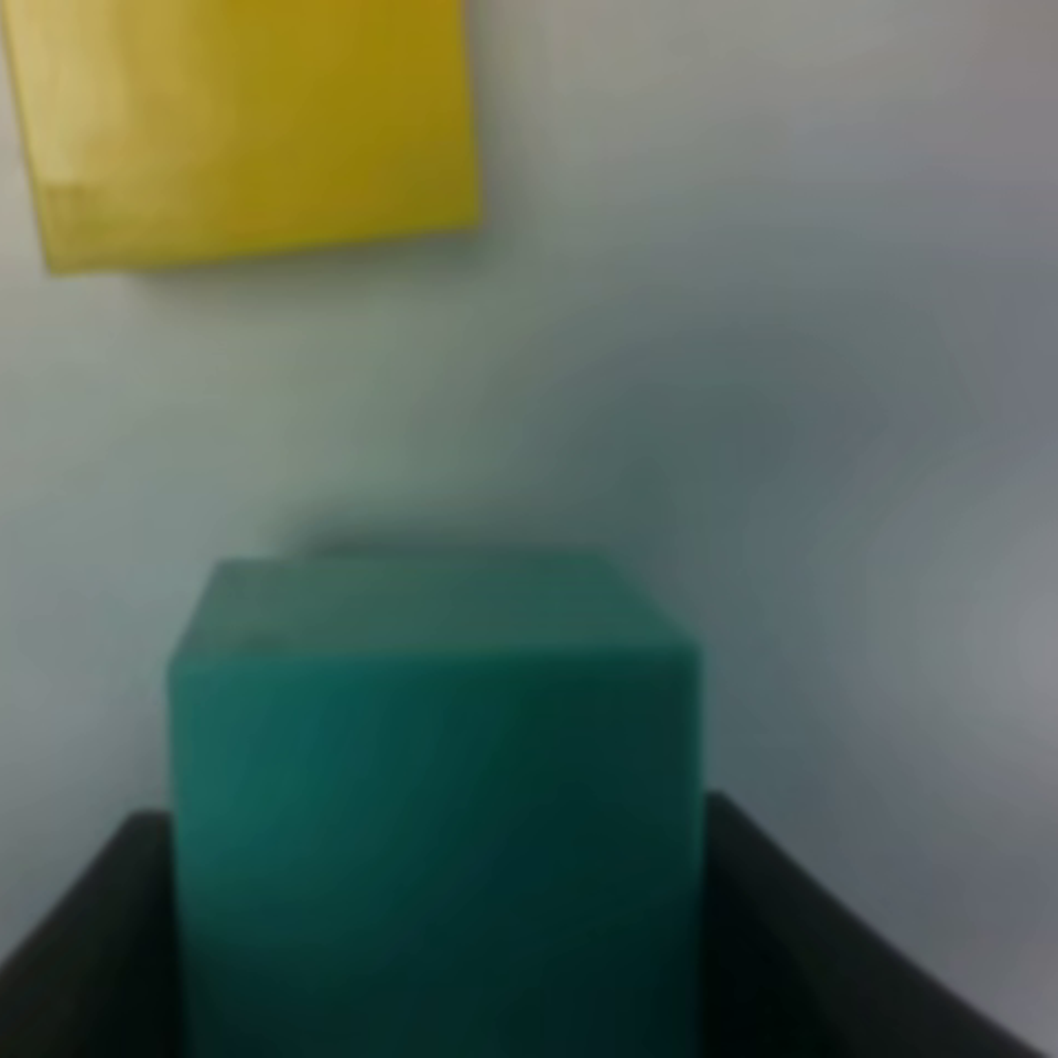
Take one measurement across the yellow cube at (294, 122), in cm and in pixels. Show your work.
True span: about 3.9 cm
Edges: (23, 138), (470, 112)
Span in the image = sqrt((470 - 23)^2 + (138 - 112)^2) = 448 px
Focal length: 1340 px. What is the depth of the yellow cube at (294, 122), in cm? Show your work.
Depth = focal length * true span / span in the image = 1340 * 3.9 / 448 = 11.7 cm
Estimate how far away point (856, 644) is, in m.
0.159
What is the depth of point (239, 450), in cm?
14.7
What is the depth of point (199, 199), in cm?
12.0
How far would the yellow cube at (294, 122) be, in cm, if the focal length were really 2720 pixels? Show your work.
Depth = focal length * true span / span in the image = 2720 * 3.9 / 448 = 23.7 cm
